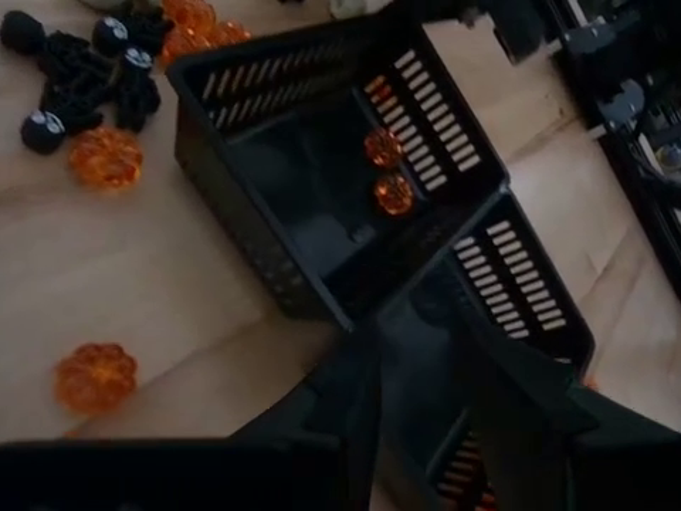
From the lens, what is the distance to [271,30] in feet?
0.858

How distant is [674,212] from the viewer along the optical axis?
0.516 meters

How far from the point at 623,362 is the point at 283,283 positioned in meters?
0.353

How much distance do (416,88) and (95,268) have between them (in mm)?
188

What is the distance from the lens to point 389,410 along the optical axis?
228mm

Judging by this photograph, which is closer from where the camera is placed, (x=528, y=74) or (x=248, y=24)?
(x=248, y=24)

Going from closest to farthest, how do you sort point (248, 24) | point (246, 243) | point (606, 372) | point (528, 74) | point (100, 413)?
point (100, 413), point (246, 243), point (248, 24), point (606, 372), point (528, 74)

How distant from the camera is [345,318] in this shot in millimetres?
164

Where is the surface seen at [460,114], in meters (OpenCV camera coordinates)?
(0.069, -0.080, 0.256)

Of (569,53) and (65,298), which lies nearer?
(65,298)

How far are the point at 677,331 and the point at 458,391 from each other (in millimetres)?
387

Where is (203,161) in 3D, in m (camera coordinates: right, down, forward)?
(-0.050, -0.035, 0.176)

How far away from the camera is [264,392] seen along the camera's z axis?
0.196 m

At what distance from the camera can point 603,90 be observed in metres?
0.486

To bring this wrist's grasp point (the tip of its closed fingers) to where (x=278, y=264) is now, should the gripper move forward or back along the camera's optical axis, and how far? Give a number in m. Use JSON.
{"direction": "forward", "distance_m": 0.070}

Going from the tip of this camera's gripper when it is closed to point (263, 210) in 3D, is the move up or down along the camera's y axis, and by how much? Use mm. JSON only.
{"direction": "up", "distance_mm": 35}

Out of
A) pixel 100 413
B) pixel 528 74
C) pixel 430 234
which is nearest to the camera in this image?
pixel 100 413

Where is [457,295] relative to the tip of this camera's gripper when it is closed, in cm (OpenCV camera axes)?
(5.3, 0.5, 17.5)

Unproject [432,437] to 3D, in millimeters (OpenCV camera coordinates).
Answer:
(49, 96, 238)

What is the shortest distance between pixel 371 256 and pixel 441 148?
81 millimetres

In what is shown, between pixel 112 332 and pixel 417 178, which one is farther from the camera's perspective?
pixel 417 178

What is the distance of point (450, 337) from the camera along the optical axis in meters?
0.269

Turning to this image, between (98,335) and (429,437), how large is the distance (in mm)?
162

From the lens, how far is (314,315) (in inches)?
7.14

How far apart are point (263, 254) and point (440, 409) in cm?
13.6

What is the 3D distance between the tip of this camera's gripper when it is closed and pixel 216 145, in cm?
9.8

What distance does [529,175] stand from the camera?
0.388 meters
